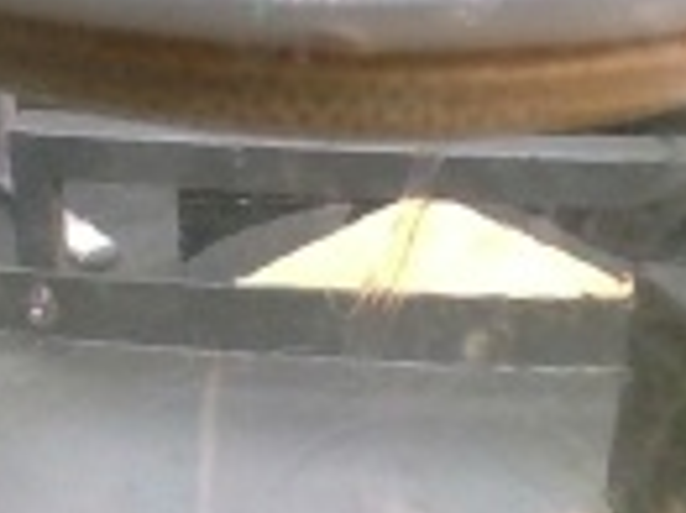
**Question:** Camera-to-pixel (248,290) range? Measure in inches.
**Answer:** 2.1 in

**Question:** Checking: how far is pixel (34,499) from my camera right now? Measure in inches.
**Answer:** 2.3 in

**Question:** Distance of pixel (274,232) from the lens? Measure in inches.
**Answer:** 2.0 in

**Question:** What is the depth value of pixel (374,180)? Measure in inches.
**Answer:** 2.0 in

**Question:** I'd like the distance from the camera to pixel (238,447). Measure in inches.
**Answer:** 2.2 in

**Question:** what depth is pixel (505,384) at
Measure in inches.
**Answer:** 2.3 in

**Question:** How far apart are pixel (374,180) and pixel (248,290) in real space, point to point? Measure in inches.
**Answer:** 0.3 in

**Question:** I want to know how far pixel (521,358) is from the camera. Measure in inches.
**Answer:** 2.2 in

